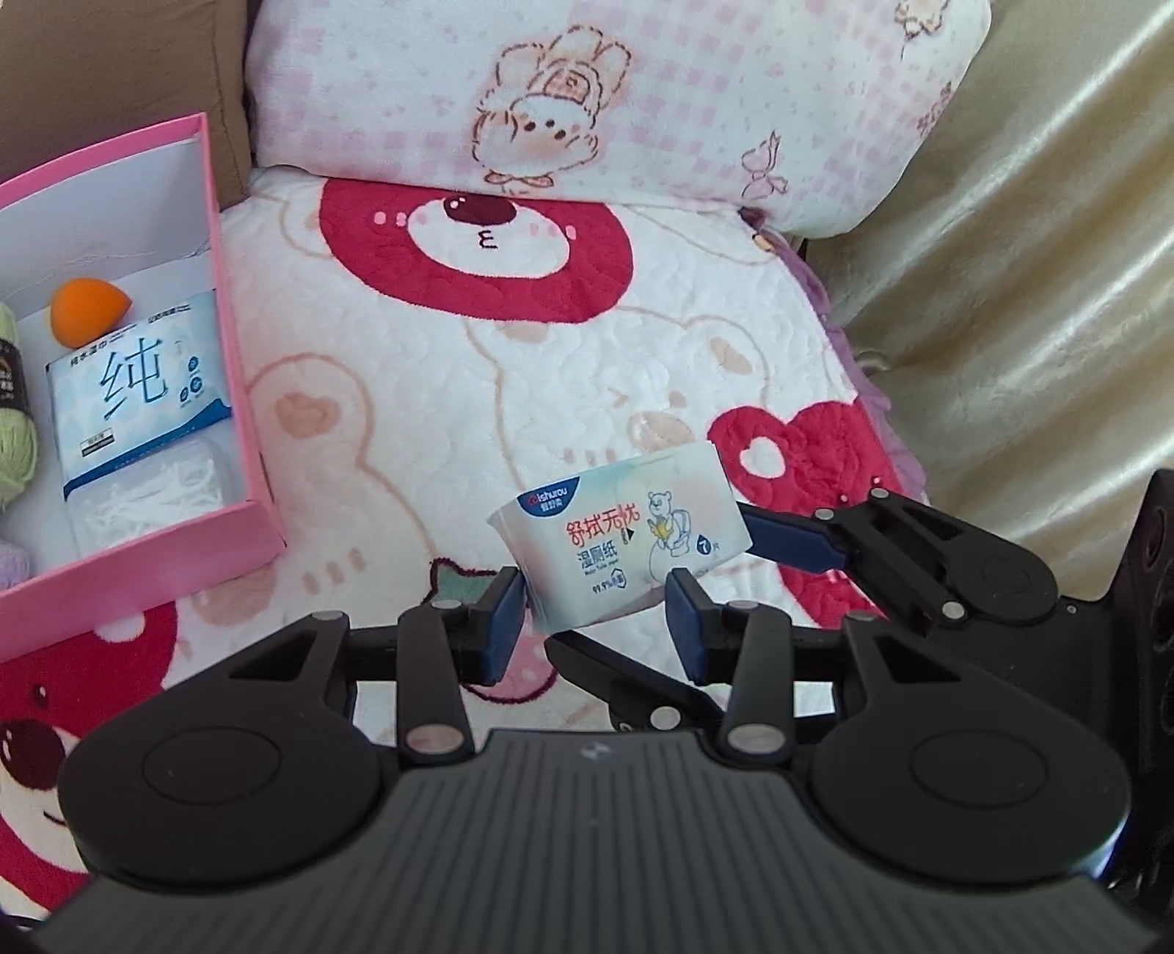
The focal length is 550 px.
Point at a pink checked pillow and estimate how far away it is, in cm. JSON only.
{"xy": [624, 96], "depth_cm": 33.0}
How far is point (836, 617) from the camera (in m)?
0.34
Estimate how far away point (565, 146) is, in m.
0.35
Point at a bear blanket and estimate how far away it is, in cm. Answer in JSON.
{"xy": [441, 382], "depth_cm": 30.2}
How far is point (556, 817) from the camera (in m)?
0.05
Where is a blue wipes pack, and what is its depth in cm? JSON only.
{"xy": [140, 382], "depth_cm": 20.9}
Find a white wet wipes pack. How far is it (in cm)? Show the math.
Location: (624, 544)
Opposite edges: (597, 466), (647, 607)
Span in pixels = √((647 - 597)² + (607 - 466)²) = 150 px
Physical span ≈ 4.6 cm
Depth = focal length × physical span / span in pixels = 550 × 4.6 / 150 = 16.9 cm
